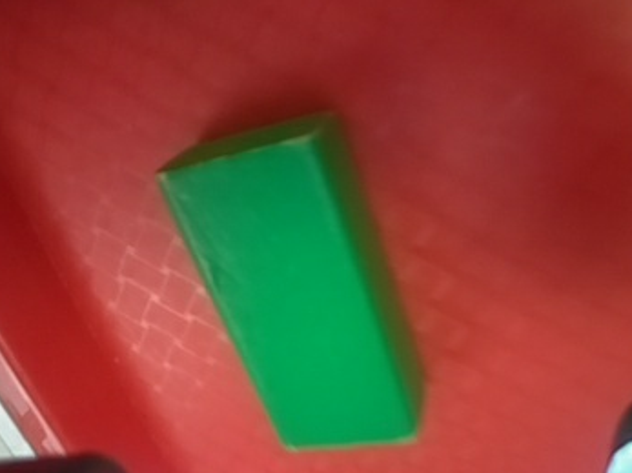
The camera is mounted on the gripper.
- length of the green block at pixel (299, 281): 6.2 cm
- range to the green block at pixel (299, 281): 10.1 cm
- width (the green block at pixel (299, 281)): 3.1 cm
